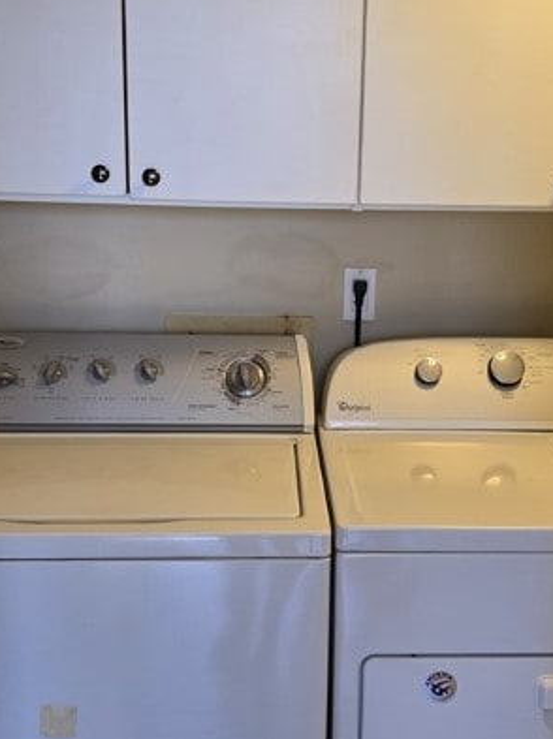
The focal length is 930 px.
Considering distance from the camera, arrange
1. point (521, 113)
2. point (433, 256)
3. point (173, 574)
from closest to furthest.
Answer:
point (173, 574)
point (521, 113)
point (433, 256)

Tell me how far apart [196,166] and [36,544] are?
27.9 inches

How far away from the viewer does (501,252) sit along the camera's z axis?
1.98 m

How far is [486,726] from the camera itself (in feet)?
4.58

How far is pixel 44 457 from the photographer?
1.65 meters

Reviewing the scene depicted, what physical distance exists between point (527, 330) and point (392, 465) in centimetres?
58

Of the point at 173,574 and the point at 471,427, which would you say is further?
the point at 471,427

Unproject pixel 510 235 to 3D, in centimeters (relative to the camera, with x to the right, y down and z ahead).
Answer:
(50, -28, 198)

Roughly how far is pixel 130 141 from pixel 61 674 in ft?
2.88

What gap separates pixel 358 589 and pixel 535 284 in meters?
0.93

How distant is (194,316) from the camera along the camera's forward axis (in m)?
1.98

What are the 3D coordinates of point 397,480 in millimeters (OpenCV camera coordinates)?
(204, 186, 1547)

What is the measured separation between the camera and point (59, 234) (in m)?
1.95

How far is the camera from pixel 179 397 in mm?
1810

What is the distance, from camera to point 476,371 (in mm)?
1838

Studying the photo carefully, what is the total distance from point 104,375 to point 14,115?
50 cm

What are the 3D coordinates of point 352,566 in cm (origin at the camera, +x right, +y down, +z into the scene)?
(11, 29, 135)

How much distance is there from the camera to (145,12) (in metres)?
1.58

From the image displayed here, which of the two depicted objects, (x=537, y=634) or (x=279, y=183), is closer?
(x=537, y=634)

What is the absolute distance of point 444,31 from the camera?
5.24ft

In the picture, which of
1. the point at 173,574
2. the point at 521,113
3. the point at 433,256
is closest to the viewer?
the point at 173,574

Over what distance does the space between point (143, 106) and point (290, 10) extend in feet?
0.97

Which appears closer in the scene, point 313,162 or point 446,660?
point 446,660
